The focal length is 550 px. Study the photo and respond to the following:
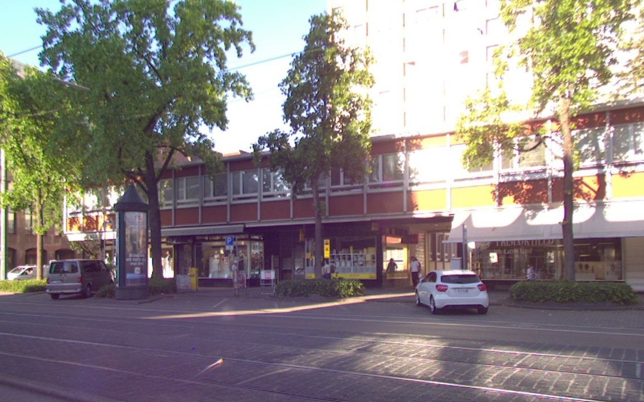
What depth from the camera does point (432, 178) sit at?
28620mm

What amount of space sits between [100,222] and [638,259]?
108 feet

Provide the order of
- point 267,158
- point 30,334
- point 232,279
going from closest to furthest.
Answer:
point 30,334, point 267,158, point 232,279

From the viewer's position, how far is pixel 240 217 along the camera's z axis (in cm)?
3355

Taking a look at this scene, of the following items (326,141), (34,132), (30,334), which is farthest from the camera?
(34,132)

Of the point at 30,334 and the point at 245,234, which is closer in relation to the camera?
the point at 30,334

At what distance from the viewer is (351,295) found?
2463cm

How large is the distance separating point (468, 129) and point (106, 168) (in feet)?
54.6

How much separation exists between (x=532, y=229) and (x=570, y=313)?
736 centimetres

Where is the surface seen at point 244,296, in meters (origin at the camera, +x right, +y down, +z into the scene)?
(-4.09, 4.87, 28.55)

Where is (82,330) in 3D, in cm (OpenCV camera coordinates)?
(-534, 281, 1179)

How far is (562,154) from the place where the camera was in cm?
2602

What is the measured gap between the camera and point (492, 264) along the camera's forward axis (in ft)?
103

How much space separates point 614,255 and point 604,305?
28.1 feet

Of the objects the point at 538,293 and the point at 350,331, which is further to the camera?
the point at 538,293

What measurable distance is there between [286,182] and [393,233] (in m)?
7.06

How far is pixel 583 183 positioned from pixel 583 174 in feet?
1.11

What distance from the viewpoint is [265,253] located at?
3721 centimetres

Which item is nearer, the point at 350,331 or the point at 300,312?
the point at 350,331

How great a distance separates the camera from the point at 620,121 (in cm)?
2479

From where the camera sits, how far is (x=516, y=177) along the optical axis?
87.6ft

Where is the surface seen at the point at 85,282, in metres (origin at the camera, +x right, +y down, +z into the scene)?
(-11.73, 3.92, 26.37)

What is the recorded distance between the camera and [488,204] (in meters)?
27.1
